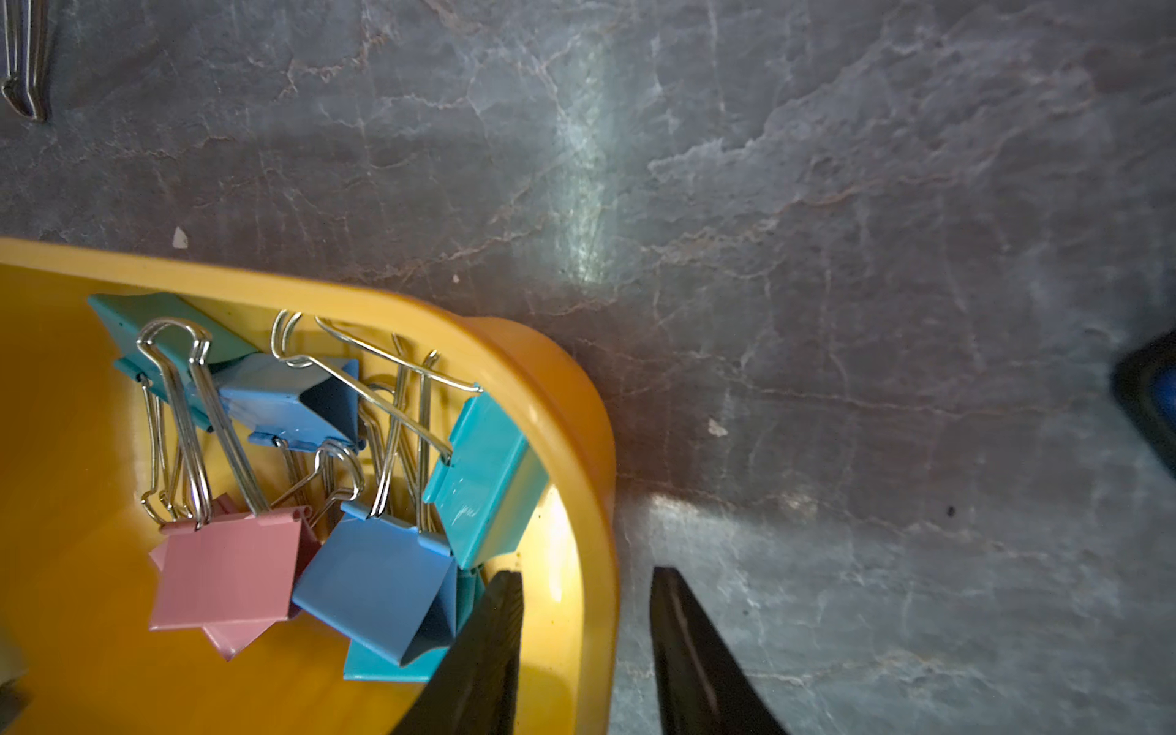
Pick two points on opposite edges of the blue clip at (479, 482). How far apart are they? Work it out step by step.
True span: about 3.4 cm
Edges: (437, 463), (534, 509)
Span in pixels = sqrt((534 - 437)^2 + (509 - 463)^2) = 107 px
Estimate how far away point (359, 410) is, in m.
0.15
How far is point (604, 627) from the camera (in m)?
0.07
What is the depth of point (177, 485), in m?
0.19
